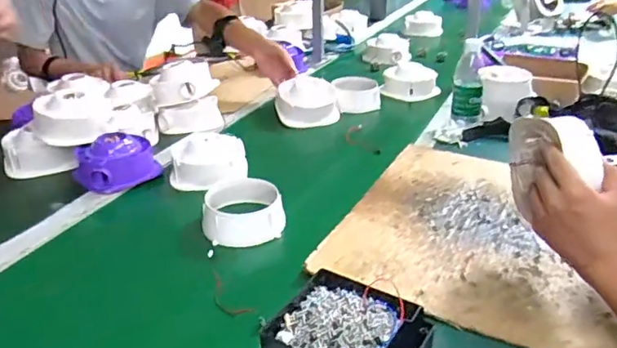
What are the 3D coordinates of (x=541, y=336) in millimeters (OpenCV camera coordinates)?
(264, 183, 598)

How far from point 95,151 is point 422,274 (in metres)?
0.59

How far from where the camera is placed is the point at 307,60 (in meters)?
1.61

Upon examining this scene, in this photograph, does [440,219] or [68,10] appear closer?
[440,219]

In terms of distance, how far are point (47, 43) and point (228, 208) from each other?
3.206ft

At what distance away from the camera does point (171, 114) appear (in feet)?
3.83

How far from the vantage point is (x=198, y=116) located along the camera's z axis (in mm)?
1183

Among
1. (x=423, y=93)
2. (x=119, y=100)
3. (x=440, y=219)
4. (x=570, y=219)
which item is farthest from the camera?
(x=423, y=93)

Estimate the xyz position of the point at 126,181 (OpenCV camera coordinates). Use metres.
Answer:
(-0.320, 0.014, 0.933)

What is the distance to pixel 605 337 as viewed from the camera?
1.917ft

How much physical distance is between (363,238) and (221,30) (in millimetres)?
824

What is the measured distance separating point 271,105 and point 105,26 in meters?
0.65

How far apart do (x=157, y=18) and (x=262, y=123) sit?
23.89 inches

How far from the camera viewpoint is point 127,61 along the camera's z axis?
5.321 feet

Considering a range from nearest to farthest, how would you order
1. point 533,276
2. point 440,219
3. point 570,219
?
1. point 570,219
2. point 533,276
3. point 440,219

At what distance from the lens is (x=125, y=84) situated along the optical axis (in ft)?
4.02

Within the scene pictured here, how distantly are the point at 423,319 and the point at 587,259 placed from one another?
19.4 cm

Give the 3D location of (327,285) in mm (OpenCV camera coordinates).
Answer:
(22, 127, 602)

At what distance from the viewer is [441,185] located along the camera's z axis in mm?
926

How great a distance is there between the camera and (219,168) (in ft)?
3.02

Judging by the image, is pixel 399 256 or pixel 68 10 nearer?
pixel 399 256

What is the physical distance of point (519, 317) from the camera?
0.63m
